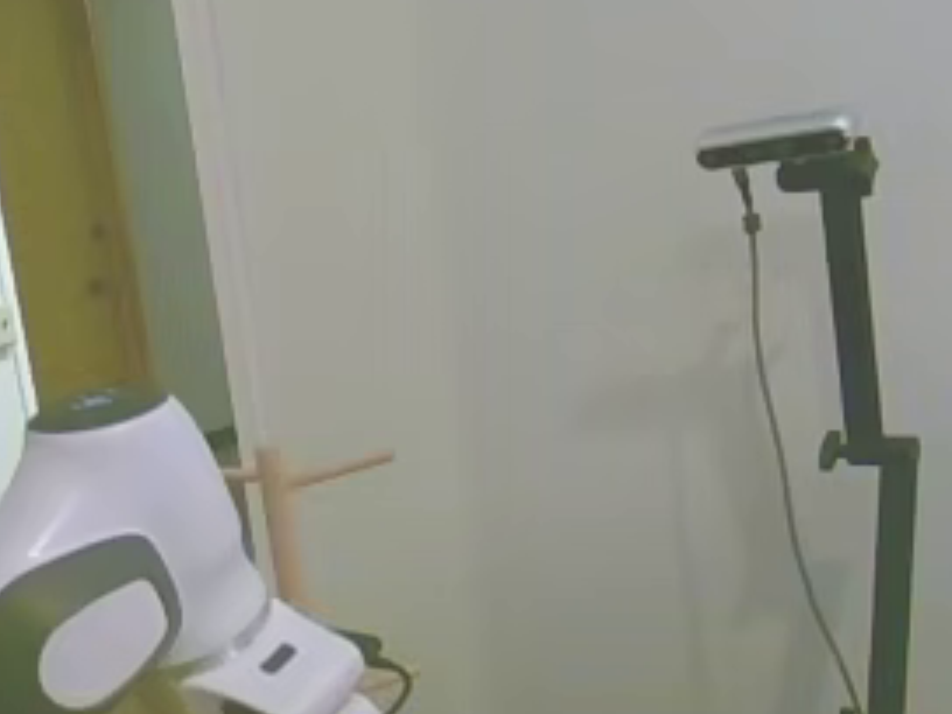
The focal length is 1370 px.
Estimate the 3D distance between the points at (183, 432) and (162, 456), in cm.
1.9
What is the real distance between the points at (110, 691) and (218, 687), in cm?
7.3
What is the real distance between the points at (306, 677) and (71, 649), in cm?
12.9
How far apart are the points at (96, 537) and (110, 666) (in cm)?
5.9
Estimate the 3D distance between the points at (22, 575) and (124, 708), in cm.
20.2
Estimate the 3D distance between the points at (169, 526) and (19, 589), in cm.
8.4
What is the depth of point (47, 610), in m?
0.60
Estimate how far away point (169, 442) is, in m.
0.65
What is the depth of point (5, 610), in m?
0.59
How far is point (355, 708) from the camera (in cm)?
69.8
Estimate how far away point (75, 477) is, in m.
0.63
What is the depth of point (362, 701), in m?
0.70
